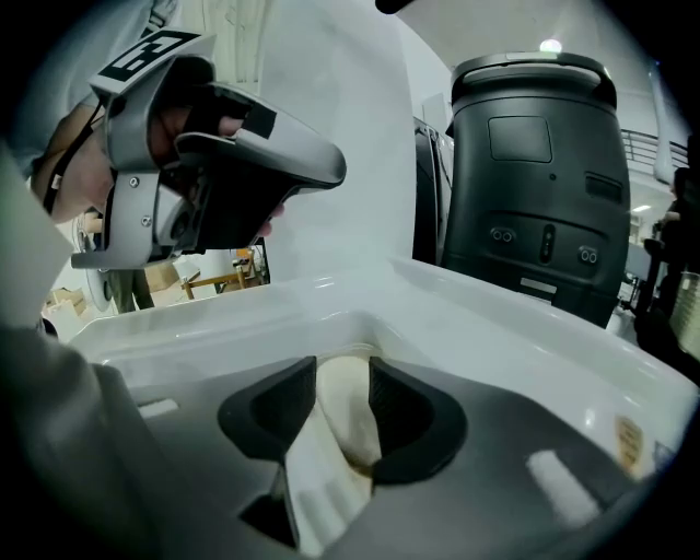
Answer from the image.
Determine whether pixel (x=235, y=266) is positioned farther from the camera than pixel (x=382, y=213). Write 1 for yes and 0 for no. 1
From where this photo was taken, how far away is pixel (x=447, y=207) in centimetres? 72.9
If I'm looking through this camera, how far away is pixel (x=224, y=143) in centimetres? 6.9
